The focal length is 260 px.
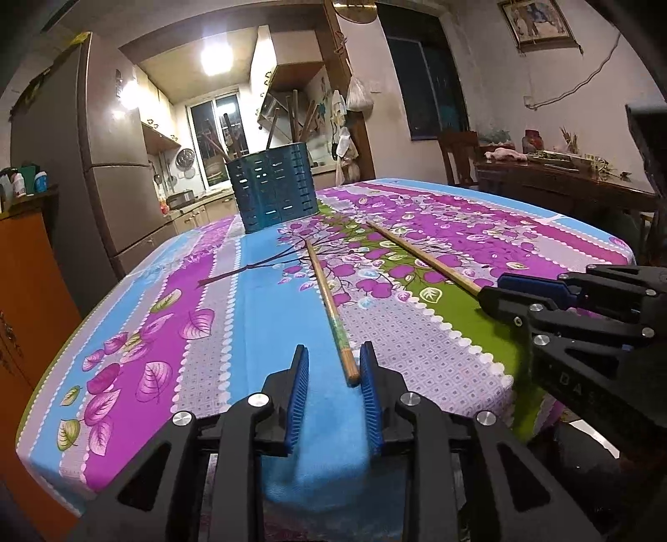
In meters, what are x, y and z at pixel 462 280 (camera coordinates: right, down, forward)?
(0.097, -0.003, 0.176)

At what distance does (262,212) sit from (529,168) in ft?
3.265

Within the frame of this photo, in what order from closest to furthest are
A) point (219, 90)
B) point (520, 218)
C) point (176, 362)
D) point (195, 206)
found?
point (176, 362), point (520, 218), point (195, 206), point (219, 90)

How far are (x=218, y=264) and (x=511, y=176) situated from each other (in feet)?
3.723

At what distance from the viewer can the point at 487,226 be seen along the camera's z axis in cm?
27.3

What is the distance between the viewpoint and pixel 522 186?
81.3 cm

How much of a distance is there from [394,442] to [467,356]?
7.9 cm

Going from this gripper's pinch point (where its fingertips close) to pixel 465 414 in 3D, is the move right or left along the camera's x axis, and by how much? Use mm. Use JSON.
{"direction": "right", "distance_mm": 58}

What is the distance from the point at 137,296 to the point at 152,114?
2.573m

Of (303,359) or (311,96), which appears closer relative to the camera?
(303,359)

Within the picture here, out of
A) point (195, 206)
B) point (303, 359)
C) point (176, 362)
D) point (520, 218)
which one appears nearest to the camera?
point (303, 359)

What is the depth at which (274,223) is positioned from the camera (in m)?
0.460

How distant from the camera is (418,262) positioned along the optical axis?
225mm

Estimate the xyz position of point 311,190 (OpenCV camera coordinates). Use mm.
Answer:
(-40, -176, 459)

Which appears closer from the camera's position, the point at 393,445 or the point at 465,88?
the point at 393,445

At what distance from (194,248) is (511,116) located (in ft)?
8.179

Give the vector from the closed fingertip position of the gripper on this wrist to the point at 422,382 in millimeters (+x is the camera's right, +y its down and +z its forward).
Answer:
(43, 13, -18)

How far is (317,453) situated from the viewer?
0.090m

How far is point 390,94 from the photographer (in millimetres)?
1420

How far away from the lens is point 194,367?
153 mm

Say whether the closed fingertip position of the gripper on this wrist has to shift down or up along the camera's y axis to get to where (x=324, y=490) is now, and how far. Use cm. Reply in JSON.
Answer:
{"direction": "down", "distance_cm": 4.5}

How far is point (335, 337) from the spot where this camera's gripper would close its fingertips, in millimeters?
25

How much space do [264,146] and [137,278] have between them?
348.1cm

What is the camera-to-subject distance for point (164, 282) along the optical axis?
12.90 inches

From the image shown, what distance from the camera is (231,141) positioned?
3.081 meters

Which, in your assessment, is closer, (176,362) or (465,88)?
(176,362)

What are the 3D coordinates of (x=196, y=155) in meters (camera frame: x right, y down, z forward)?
(-1.919, -1.802, 2.909)
